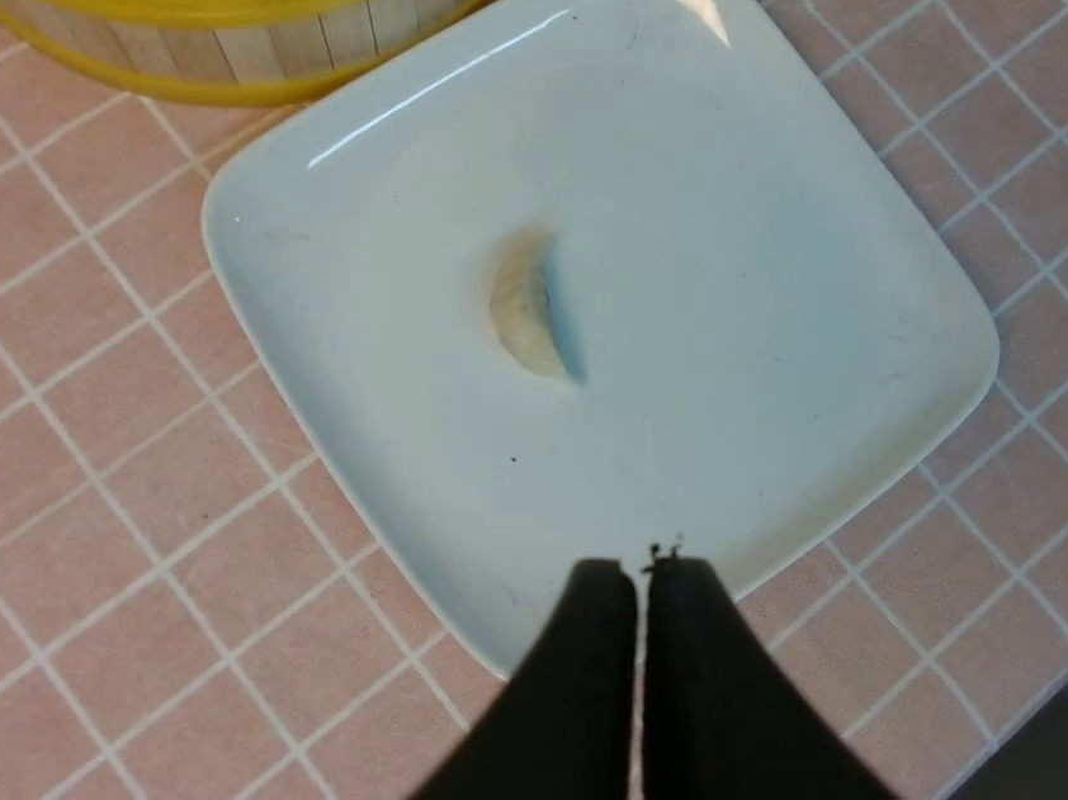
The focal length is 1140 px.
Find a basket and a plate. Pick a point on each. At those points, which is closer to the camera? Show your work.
Basket: pixel (244, 43), depth ≈ 40.3 cm
Plate: pixel (610, 113), depth ≈ 45.9 cm
Comparison: 40.3 < 45.9
Closer to the camera: basket
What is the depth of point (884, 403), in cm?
44.0
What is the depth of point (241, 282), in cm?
40.8
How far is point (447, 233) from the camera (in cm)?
43.6
